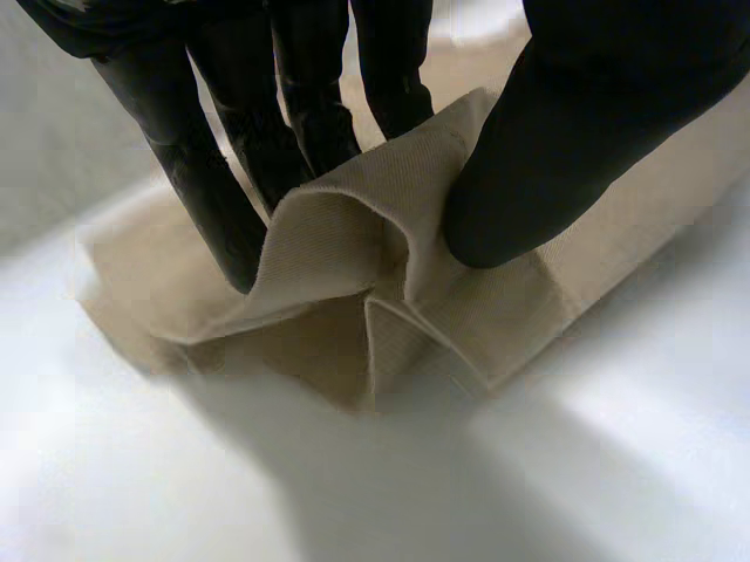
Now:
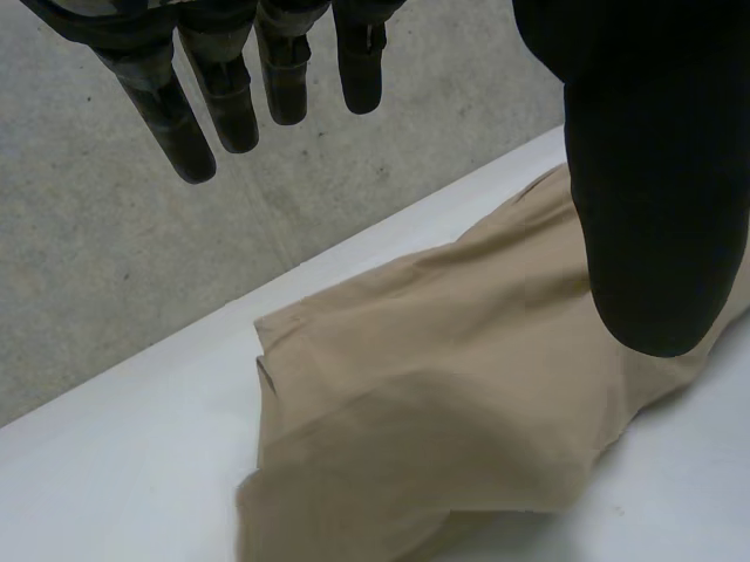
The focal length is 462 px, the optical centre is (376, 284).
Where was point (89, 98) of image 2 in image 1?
out of view
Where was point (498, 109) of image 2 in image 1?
out of view
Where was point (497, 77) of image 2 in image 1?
out of view
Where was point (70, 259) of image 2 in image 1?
out of view
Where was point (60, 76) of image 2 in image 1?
out of view
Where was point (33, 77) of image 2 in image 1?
out of view
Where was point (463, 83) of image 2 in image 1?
out of view
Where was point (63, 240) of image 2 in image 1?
out of view
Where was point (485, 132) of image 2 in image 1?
out of view
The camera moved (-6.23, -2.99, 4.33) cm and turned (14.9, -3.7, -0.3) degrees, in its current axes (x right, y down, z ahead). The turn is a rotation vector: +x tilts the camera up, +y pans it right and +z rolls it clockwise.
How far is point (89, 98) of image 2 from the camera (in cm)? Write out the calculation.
Same point in image 1: out of view, so can't triangulate
Estimated depth ~ 57.2 cm
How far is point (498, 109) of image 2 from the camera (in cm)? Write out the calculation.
Same point in image 1: out of view, so can't triangulate
Estimated depth ~ 87.1 cm
